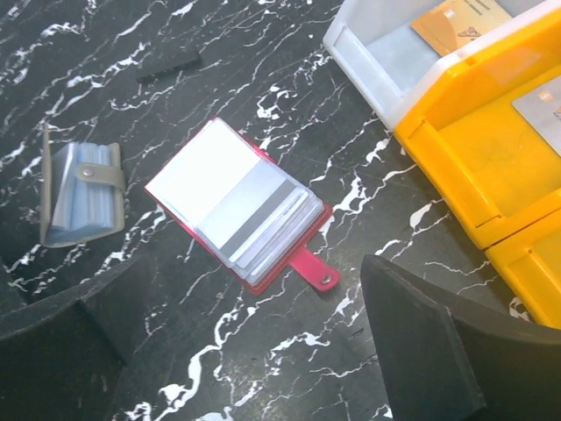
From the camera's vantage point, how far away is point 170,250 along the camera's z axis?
14.29 inches

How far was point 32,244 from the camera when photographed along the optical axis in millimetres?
392

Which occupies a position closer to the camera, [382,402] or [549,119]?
[382,402]

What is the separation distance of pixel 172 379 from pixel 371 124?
0.295 metres

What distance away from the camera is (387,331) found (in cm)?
12.3

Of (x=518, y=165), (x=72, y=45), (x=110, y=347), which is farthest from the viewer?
(x=72, y=45)

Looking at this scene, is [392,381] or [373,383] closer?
[392,381]

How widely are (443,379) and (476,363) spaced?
0.48 inches

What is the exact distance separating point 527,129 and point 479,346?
0.330 m

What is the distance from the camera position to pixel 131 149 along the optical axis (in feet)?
1.343

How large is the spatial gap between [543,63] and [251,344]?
0.343m

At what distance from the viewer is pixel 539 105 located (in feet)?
1.115

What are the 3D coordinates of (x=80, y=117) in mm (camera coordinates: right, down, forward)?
(-238, -110, 437)

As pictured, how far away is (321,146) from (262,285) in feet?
0.471

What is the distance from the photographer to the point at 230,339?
326 mm

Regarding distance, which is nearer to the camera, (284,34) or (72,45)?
(284,34)

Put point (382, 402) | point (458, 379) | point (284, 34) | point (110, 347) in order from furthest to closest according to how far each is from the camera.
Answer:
point (284, 34)
point (382, 402)
point (110, 347)
point (458, 379)

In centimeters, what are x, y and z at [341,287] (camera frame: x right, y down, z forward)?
(5.1, 6.5, 32.5)

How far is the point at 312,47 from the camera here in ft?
1.345

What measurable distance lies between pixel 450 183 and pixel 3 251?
0.449 m

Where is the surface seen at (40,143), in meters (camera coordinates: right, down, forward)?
(-0.286, -0.080, 0.435)

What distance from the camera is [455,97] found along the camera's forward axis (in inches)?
12.19

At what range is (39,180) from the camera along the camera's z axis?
418 millimetres
